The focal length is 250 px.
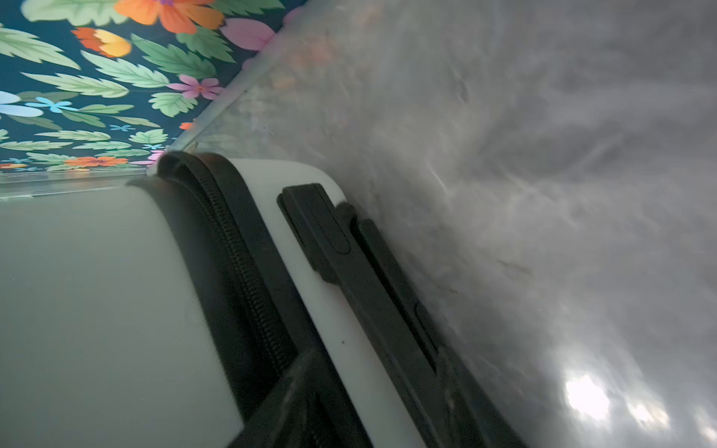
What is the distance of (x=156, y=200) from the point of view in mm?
116

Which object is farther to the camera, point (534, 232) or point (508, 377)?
point (508, 377)

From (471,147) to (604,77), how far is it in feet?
0.19

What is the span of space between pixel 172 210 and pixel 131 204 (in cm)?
1.5

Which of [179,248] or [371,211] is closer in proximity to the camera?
[179,248]

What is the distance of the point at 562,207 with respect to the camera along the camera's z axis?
123 mm

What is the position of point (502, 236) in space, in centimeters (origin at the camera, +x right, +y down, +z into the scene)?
(7.2, 1.0, 14.1)

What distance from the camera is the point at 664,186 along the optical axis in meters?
0.10

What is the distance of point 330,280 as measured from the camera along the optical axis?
12.9 cm

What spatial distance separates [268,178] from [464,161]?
0.378ft

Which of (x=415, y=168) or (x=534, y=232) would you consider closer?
(x=534, y=232)

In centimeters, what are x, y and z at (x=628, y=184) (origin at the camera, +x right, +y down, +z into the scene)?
(11.0, -1.3, 10.8)

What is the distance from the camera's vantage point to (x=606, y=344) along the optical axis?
0.401 ft

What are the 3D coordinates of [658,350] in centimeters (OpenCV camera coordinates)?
(12.7, 5.6, 11.2)

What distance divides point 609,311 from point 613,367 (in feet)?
0.09

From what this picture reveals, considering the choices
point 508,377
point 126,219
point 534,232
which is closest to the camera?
point 126,219

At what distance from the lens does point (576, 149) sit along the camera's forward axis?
0.380 feet

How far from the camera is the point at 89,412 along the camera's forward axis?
0.08 m

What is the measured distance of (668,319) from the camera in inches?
4.24

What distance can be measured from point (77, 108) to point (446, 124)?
0.42 meters

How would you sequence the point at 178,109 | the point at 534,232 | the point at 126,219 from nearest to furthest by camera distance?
the point at 126,219, the point at 534,232, the point at 178,109

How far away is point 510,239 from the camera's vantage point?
0.14 m
